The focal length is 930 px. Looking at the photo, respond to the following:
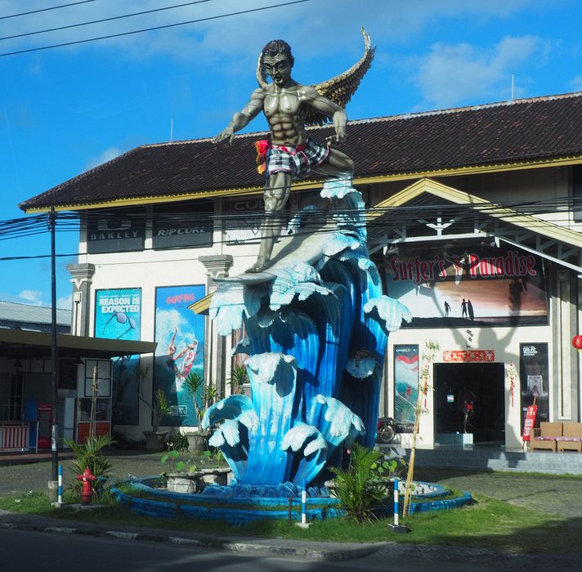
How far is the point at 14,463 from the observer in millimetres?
25547

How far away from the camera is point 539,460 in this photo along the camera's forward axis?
24047 mm

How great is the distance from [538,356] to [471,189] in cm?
536

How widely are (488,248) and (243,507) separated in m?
15.6

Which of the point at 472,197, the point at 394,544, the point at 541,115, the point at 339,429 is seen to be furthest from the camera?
the point at 541,115

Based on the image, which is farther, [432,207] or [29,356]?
[29,356]

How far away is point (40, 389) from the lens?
32.0 meters

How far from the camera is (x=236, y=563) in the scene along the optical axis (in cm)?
1113

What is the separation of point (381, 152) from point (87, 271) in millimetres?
11601

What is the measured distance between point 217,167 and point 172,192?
267cm

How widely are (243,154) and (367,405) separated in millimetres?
17473

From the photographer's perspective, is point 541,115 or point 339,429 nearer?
point 339,429

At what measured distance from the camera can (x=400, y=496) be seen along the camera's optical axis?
15781mm

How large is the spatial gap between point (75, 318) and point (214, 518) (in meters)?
20.8

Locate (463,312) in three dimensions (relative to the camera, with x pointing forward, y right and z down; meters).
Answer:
(28.73, 5.33, 0.82)

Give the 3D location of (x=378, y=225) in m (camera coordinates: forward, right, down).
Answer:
(26.25, 2.47, -1.69)

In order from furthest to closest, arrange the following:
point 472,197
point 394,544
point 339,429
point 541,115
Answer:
point 541,115 → point 472,197 → point 339,429 → point 394,544

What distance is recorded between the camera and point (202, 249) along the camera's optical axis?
1267 inches

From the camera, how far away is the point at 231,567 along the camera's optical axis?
424 inches

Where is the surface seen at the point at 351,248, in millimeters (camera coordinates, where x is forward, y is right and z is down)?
(17375, 1119, -693)

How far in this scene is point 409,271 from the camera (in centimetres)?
2961

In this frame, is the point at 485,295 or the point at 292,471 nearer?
the point at 292,471

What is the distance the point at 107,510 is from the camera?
15.4 metres
